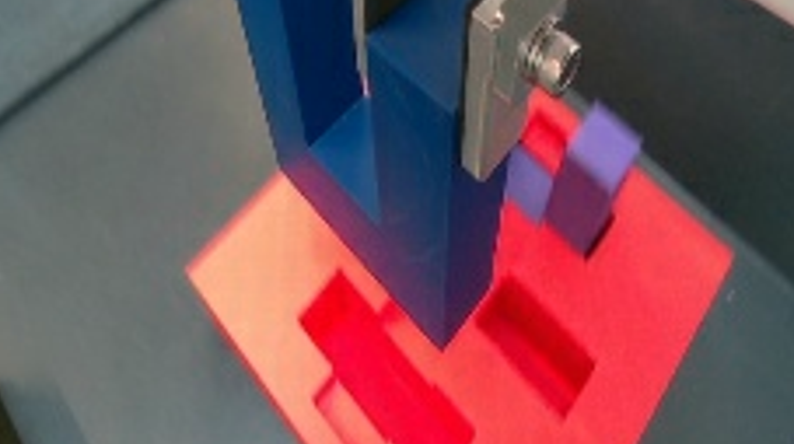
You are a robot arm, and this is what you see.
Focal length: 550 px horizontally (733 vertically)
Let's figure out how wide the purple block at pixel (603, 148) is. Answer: 3 cm
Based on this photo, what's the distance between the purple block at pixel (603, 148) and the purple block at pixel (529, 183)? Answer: 7 cm
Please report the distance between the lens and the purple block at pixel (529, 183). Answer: 35 cm
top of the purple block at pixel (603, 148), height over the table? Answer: 11 cm
